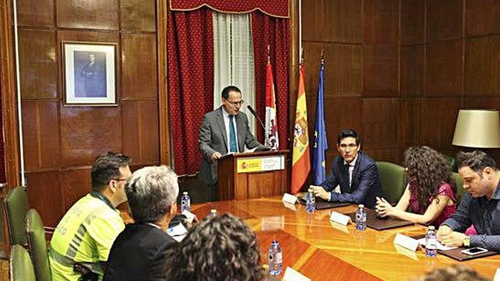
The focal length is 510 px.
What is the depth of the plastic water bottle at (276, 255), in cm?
224.6
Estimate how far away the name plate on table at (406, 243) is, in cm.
250.6
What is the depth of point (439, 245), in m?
2.47
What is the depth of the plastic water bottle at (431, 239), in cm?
240.8
